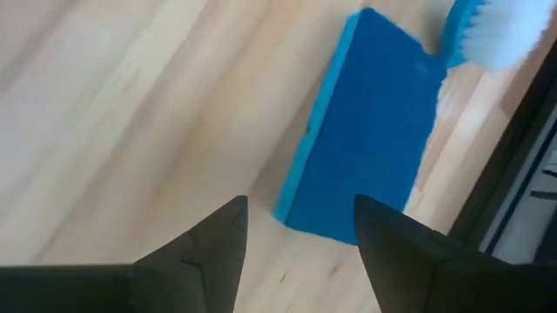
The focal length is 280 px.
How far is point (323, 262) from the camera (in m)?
0.147
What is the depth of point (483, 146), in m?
0.180
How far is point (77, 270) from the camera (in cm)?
3.4
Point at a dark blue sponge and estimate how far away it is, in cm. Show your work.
Location: (362, 144)
Endpoints: (328, 237), (406, 33)
Size in the image = √((406 - 328)² + (237 - 33)²) = 218 px
Actual size ≈ 10.3 cm
Depth = focal length · actual size / size in the image = 280 · 10.3 / 218 = 13.2 cm
